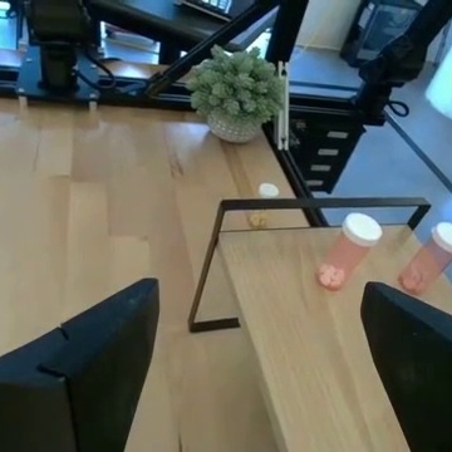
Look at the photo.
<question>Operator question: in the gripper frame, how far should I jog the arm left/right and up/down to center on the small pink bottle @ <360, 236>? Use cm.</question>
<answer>right: 8.6 centimeters, then down: 4.8 centimeters</answer>
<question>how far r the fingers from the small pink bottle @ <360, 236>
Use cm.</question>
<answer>20.4 centimeters</answer>
